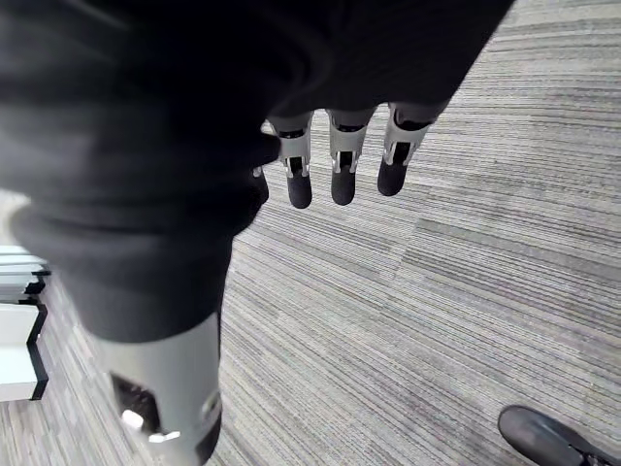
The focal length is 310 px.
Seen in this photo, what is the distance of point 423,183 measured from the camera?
62.3 centimetres

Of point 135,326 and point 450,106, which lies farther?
point 450,106

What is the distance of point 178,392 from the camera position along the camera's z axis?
3.02 inches

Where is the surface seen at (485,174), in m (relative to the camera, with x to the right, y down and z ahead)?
(0.347, -0.134, 0.562)

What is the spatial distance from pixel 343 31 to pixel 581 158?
24.76 inches

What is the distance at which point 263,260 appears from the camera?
83.4 centimetres

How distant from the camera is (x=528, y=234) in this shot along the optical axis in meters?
0.508

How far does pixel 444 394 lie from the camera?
0.525 metres

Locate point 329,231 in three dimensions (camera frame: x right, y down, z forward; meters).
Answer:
(0.081, -0.039, 0.732)

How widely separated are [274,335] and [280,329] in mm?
25

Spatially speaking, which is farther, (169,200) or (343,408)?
(343,408)

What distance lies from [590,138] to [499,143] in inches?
4.99

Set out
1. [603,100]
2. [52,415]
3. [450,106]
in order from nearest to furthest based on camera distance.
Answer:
1. [603,100]
2. [450,106]
3. [52,415]

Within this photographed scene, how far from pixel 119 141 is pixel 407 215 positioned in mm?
636

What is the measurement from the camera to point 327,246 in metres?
0.725

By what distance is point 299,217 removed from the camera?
79.6 centimetres

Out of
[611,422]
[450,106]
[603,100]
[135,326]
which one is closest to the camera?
[135,326]

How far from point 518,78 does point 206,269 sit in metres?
0.731

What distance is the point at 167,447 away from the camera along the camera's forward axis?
8.9 cm

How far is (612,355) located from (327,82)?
0.586m

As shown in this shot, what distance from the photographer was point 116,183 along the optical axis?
0.169 ft

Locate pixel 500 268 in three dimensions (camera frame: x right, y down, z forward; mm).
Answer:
(346, 35, 520)

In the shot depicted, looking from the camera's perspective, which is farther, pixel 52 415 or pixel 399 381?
pixel 52 415
